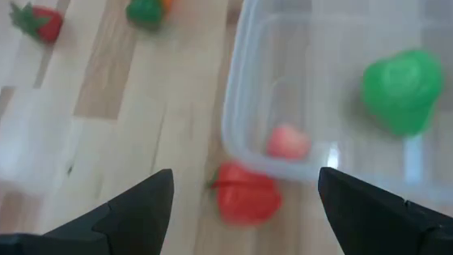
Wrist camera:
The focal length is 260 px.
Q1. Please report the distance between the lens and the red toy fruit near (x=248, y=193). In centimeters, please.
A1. Roughly 16.9 cm

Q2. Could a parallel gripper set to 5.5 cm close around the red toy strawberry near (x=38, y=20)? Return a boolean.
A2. True

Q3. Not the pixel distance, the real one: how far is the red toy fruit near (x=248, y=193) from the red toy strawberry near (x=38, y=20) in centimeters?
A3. Roughly 25.9 cm

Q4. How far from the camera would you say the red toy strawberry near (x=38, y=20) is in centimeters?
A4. Roughly 25.3 cm

